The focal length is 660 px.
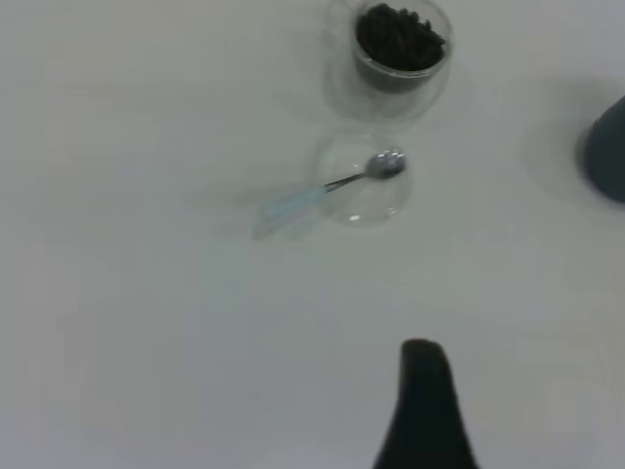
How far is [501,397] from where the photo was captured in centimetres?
50.1

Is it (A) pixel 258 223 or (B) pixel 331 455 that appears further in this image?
(A) pixel 258 223

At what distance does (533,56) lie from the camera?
636 millimetres

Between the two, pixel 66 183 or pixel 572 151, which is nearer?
pixel 66 183

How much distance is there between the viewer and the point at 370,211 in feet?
1.79

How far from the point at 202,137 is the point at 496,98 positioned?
27.2 centimetres

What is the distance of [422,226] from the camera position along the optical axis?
0.55 meters

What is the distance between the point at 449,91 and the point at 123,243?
320 mm

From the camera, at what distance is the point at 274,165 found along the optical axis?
1.810 ft

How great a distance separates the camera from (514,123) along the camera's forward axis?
1.974ft

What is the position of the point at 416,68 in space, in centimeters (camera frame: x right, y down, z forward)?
(8.3, -13.2, 52.4)

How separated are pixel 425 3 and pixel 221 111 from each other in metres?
0.19

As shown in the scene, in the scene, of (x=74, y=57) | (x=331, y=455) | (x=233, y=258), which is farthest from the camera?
(x=74, y=57)

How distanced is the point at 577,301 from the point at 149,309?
0.34 metres

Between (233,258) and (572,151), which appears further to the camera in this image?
(572,151)

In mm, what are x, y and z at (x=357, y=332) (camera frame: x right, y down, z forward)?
(34, 75, 505)

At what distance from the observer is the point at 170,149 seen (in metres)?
0.55

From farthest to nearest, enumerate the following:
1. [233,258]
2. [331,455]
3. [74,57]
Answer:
[74,57] > [233,258] > [331,455]

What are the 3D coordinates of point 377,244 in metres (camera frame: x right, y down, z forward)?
(0.053, 0.008, 0.536)

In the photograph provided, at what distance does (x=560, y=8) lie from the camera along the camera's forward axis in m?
0.67

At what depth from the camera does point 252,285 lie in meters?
0.51

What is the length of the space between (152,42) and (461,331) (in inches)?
14.17

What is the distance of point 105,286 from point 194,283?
6.4 centimetres
